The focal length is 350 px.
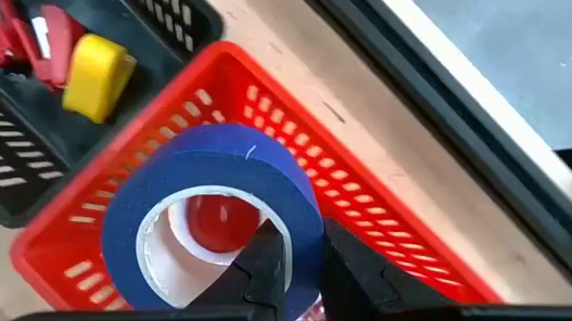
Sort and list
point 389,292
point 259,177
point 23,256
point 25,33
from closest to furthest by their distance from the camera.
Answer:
point 389,292 < point 259,177 < point 23,256 < point 25,33

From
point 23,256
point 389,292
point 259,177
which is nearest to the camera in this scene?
point 389,292

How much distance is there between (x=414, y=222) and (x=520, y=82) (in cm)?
122.1

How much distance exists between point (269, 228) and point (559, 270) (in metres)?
0.18

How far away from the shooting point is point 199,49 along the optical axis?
14.7 centimetres

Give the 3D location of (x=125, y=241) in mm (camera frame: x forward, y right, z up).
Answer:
(91, -43, -22)

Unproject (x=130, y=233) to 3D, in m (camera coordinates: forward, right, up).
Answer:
(0.091, -0.041, -0.020)

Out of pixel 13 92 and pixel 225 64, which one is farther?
pixel 13 92

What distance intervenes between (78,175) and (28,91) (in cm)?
8.8

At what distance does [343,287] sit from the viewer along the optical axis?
7.3 centimetres

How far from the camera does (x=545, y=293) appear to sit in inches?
7.52

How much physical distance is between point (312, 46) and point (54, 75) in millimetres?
130

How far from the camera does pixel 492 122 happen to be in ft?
0.60

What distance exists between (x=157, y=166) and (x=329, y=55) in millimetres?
134

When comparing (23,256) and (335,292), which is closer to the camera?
(335,292)

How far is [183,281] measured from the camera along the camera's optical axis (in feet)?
0.35

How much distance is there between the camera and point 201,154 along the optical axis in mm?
86

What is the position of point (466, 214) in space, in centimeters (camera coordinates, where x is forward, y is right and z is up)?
(19.2, 9.7, -2.9)

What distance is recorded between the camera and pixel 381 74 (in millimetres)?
191

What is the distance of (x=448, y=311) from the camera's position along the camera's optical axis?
0.04m

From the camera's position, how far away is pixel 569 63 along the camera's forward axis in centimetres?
113.8

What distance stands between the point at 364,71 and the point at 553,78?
1.24 metres
